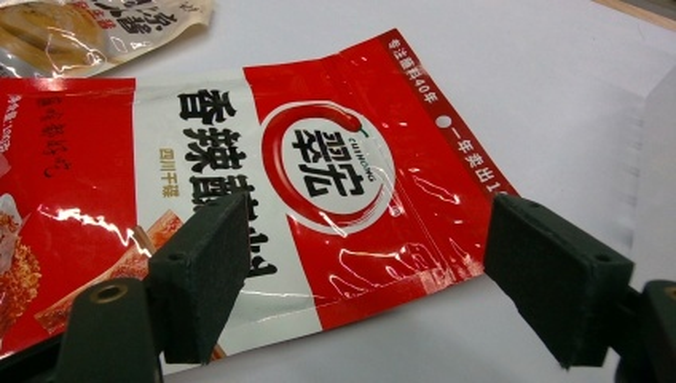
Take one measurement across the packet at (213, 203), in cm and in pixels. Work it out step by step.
Physical size ≈ 19.3 cm
Edge pixels: (22, 228), (496, 168)
Apparent size = √((496 − 22)² + (228 − 168)²) = 478 px
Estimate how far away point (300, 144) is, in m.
0.175
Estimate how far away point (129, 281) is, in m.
0.065
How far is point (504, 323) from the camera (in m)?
0.140
